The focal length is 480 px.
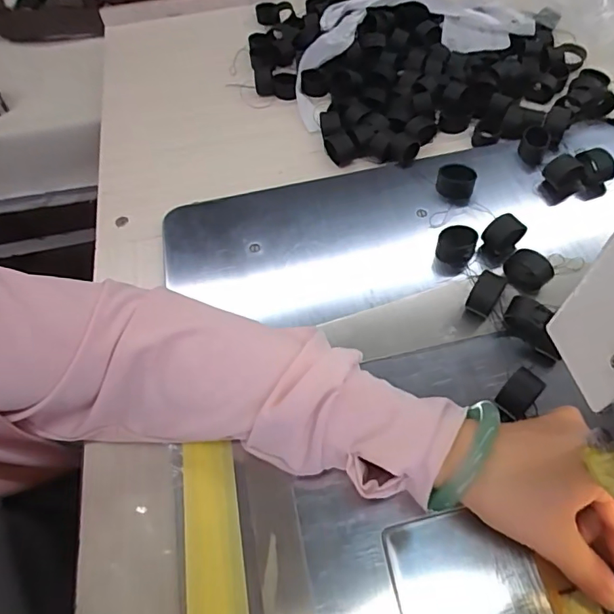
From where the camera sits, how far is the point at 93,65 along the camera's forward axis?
2.128 ft

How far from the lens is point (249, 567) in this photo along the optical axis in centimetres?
28.9

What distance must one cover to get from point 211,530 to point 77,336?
13.8cm

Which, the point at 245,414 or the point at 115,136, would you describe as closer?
the point at 245,414

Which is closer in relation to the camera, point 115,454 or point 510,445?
point 510,445

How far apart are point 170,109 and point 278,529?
452 millimetres

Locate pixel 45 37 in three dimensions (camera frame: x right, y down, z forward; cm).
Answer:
(-38.5, -39.8, 70.2)

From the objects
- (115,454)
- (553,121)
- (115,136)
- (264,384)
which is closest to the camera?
(264,384)

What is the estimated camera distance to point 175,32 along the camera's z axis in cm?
62.5

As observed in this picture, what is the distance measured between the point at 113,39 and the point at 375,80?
0.39 metres

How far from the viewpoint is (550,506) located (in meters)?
0.24

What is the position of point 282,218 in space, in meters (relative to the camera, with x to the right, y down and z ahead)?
(-0.022, -0.078, 0.425)

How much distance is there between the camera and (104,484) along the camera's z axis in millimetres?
323

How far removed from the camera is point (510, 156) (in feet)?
1.47

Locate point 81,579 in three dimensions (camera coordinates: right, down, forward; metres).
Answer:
(-0.132, 0.159, 0.297)

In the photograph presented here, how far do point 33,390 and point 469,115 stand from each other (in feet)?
1.45

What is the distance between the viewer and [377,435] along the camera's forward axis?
26.4 cm

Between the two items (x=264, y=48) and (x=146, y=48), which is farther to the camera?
(x=146, y=48)

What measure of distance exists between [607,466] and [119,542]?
272 millimetres

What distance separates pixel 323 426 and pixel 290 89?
0.39 meters

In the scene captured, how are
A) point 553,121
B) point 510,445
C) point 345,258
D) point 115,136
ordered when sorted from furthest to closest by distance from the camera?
1. point 115,136
2. point 553,121
3. point 345,258
4. point 510,445

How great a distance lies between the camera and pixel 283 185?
0.45 m

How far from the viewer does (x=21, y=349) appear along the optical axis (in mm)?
264
